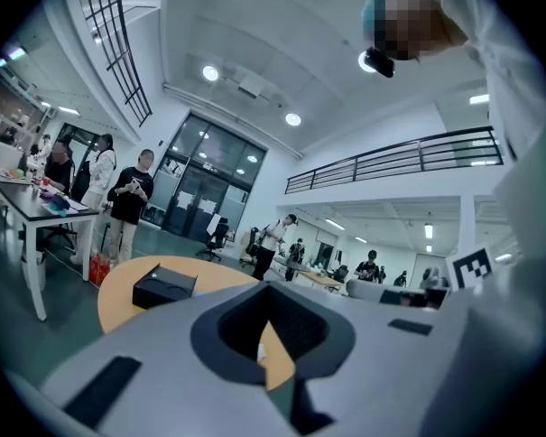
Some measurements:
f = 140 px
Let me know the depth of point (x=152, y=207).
3.56 metres
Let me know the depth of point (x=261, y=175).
5.00 metres
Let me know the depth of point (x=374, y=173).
2.44 metres
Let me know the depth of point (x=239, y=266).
3.50 metres
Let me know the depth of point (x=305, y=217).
5.61 metres
